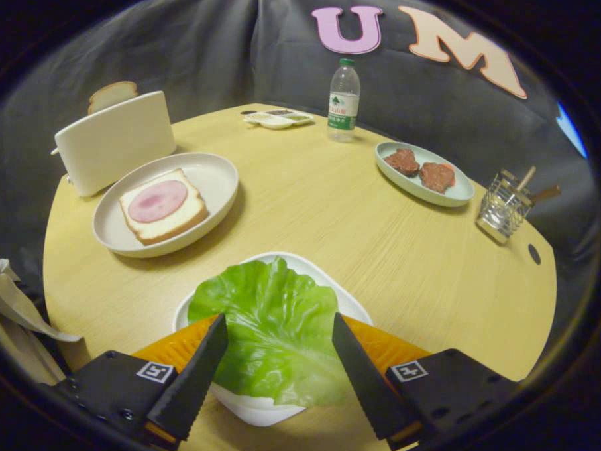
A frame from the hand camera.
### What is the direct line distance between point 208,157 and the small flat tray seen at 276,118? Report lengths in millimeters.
Going straight from point 208,157 to the small flat tray seen at 276,118 covers 315 millimetres.

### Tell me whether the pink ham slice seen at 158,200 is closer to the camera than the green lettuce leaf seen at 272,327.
Nope.

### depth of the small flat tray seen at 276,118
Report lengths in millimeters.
The small flat tray seen at 276,118 appears at a camera distance of 519 millimetres.

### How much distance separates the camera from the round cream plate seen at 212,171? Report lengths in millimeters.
The round cream plate seen at 212,171 has a depth from the camera of 302 millimetres.

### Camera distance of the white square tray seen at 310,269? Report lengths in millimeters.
The distance from the camera to the white square tray seen at 310,269 is 199 millimetres.

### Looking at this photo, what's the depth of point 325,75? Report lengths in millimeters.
Point 325,75 sits 601 millimetres from the camera.

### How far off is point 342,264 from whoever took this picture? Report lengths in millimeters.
The distance from the camera to point 342,264 is 220 millimetres.

